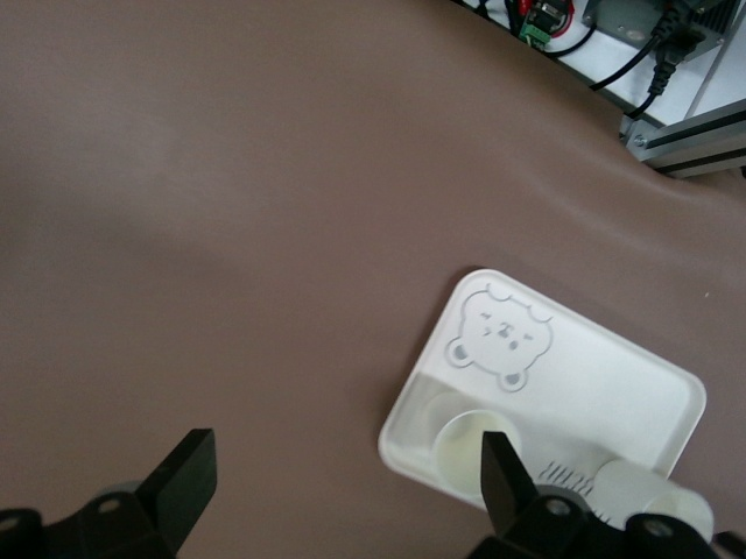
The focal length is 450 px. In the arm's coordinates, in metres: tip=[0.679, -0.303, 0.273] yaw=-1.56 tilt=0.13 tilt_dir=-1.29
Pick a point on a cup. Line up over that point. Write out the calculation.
Cup: pixel (627, 489)
Where the gripper would land: (330, 333)
Gap right in the image ~ 0.297 m
Gap up in the image ~ -0.169 m
Image right, in the arm's axes = (cos(yaw), sin(yaw)) = (cos(-1.56), sin(-1.56)) = (0.011, -1.000)
Image up, in the arm's axes = (-sin(yaw), cos(yaw)) = (1.000, 0.011)
Move = gap right * image right + gap up * image up = 0.297 * (0.011, -1.000) + (-0.169) * (1.000, 0.011) = (-0.166, -0.299) m
Goal = tip + move = (0.679, -0.303) + (-0.166, -0.299) = (0.513, -0.602) m
Distance to move = sqrt((-0.166)**2 + (-0.299)**2) = 0.342 m
Already lined up (within 0.02 m)? 0.342 >= 0.02, so no
